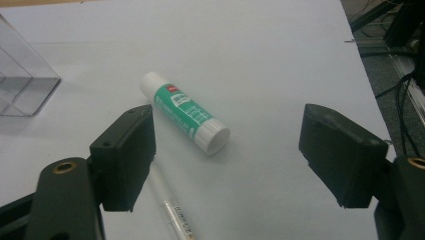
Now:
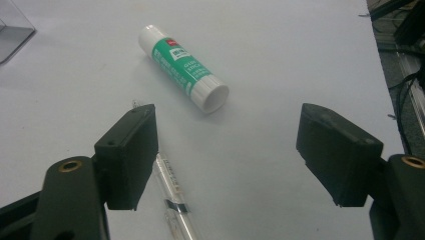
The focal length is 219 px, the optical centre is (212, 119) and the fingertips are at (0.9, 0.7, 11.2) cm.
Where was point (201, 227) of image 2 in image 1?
out of view
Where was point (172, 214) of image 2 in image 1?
out of view
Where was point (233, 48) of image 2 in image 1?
[229, 85]
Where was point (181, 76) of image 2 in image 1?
[184, 122]
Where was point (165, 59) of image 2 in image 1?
[167, 105]
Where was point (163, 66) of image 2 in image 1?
[166, 112]
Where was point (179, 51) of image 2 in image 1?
[180, 97]
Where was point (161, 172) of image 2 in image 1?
[174, 220]
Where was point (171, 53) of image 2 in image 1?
[172, 100]
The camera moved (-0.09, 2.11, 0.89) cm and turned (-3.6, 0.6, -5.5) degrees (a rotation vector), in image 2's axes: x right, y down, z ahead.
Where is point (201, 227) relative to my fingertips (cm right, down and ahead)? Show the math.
Same point in image 1: out of view, so can't triangulate
Depth by eye ≈ 12.5 cm
Right of the camera = (x - centre x) · depth / focal length = (201 - 212) · 12.5 / 219 = -0.6 cm
Down from the camera = (y - centre y) · depth / focal length = (227 - 119) · 12.5 / 219 = 6.2 cm
From the fingertips = (right, down, depth) - fingertips = (-0.6, 6.2, 12.5) - (0.9, 0.7, 11.2) = (-1.5, 5.5, 1.3) cm
Between the fingers? no
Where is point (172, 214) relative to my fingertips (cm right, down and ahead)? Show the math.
Same point in image 1: out of view, so can't triangulate
Depth by eye ≈ 12.6 cm
Right of the camera = (x - centre x) · depth / focal length = (172 - 212) · 12.6 / 219 = -2.3 cm
Down from the camera = (y - centre y) · depth / focal length = (214 - 119) · 12.6 / 219 = 5.5 cm
From the fingertips = (right, down, depth) - fingertips = (-2.3, 5.5, 12.6) - (0.9, 0.7, 11.2) = (-3.2, 4.8, 1.4) cm
Between the fingers? no
